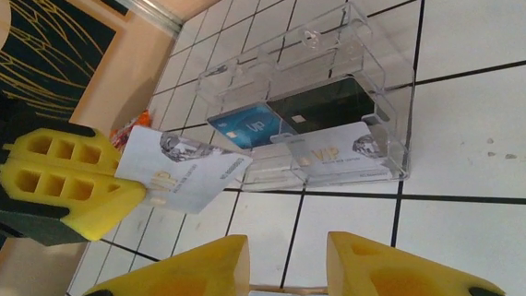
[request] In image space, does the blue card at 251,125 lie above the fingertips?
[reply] yes
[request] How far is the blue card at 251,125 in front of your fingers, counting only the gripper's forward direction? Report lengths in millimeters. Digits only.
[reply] 249
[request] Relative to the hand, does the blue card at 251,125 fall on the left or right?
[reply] left
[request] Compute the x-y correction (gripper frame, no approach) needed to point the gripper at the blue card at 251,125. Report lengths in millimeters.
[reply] left: 29 and down: 94
